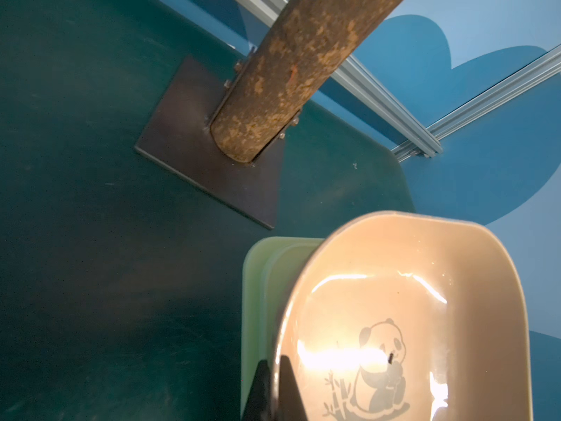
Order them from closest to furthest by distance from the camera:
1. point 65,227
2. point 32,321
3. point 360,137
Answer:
point 32,321 < point 65,227 < point 360,137

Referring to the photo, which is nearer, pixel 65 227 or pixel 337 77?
pixel 65 227

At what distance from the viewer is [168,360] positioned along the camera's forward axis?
14.5 cm

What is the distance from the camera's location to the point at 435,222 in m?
0.123

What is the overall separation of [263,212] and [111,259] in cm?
13.7

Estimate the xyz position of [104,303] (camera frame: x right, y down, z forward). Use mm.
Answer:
(-106, 52, 134)

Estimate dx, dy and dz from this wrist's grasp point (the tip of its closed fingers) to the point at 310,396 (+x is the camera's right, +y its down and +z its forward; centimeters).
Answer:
(1.9, 3.3, 2.6)

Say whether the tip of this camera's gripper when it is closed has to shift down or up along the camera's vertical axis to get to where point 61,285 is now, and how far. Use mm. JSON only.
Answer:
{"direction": "up", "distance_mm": 19}

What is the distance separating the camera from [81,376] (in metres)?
0.116

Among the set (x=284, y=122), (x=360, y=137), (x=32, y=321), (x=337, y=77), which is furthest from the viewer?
(x=360, y=137)

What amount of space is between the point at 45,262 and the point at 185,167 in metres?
0.111

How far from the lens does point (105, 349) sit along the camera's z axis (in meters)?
0.127

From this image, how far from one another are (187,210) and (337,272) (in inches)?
5.03

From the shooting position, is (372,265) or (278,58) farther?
(278,58)

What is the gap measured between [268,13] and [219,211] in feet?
0.702

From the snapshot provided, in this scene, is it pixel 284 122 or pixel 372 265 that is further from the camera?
pixel 284 122

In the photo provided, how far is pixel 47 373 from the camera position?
10.9 cm

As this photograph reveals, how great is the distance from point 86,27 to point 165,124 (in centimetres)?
8.6

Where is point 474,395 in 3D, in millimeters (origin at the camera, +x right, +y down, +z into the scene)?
(115, 103, 136)

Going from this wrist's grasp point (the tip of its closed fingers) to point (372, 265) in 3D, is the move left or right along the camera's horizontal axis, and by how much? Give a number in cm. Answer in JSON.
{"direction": "right", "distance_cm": 5.8}

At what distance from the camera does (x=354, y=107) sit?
0.475 metres

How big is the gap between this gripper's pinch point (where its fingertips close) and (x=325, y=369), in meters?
0.048

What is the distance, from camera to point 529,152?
1.720 ft

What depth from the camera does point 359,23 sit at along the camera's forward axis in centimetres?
15.4

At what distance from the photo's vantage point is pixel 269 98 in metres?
0.192

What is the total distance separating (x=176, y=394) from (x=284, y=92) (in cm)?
21.1

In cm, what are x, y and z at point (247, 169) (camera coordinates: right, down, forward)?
(-3.6, -3.9, 25.1)
